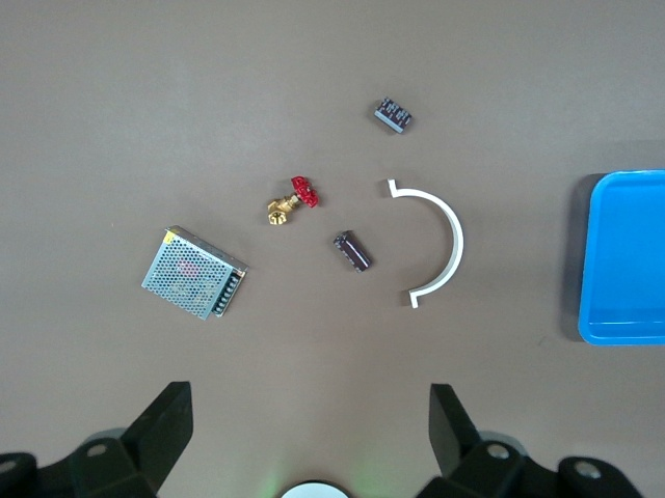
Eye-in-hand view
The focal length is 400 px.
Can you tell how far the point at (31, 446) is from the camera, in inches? 27.9 in
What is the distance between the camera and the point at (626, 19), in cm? 54.6 cm
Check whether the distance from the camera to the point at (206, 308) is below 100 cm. yes
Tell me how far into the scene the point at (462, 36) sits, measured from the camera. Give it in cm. 55.5 cm
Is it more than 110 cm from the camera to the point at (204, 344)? no
